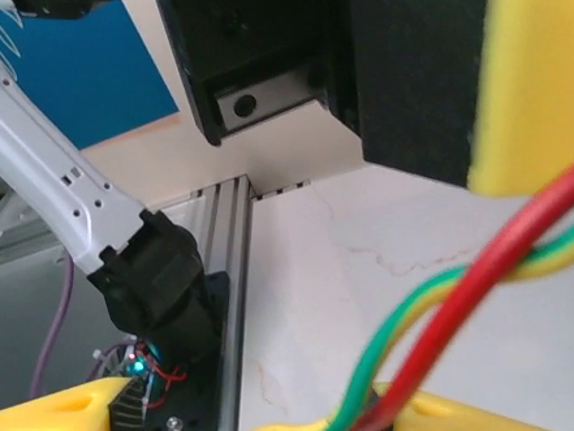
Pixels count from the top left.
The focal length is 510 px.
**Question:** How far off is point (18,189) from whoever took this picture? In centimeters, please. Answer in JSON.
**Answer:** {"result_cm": 37.8}

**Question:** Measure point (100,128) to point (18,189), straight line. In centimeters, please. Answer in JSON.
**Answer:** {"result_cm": 33.6}

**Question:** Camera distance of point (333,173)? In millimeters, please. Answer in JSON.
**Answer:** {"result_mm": 743}

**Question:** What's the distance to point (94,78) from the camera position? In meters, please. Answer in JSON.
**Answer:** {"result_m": 0.649}

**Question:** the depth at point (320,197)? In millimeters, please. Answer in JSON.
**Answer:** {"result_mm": 634}

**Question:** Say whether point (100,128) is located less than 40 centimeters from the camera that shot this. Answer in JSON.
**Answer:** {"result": false}

